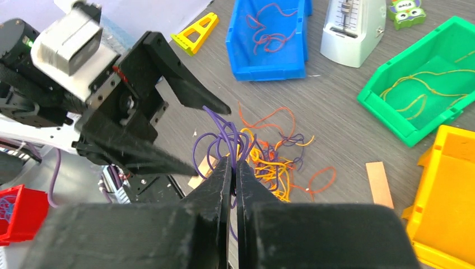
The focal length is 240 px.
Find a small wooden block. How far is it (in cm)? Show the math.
Position in the image: (375, 167)
Edge pixels: (370, 188), (388, 184)
Apparent size = √((388 - 370)² + (188 - 184)²) = 18 px
True size ≈ 2.8 cm
Depth = focal length × true size / apparent size = 240 × 2.8 / 18 = 37.3 cm
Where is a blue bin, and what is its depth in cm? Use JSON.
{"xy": [281, 67], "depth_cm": 48.4}
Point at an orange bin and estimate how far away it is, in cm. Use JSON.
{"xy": [439, 216], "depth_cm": 35.1}
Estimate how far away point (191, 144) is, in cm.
55.6
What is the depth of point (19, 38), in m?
0.22
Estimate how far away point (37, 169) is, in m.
0.71
